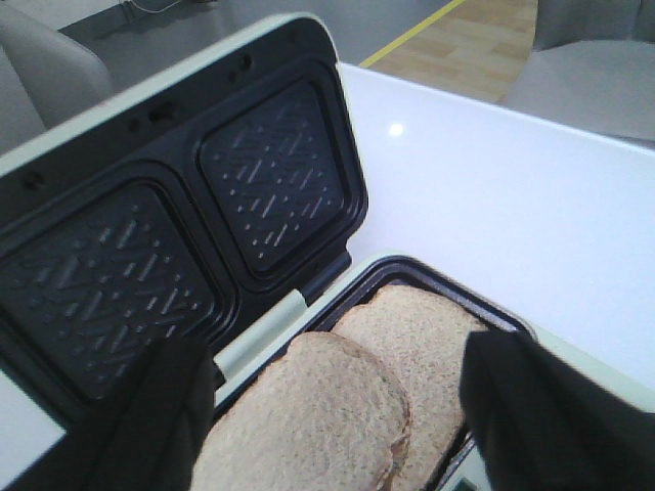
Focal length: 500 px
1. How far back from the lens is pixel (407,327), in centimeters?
Pixel (407,327) sits about 33.8 cm away.
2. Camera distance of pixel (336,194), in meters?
0.373 m.
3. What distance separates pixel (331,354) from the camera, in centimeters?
30.5 cm, roughly.
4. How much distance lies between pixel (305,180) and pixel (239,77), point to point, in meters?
It comes to 0.091 m.
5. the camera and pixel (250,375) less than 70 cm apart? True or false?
true
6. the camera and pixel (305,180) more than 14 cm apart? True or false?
true
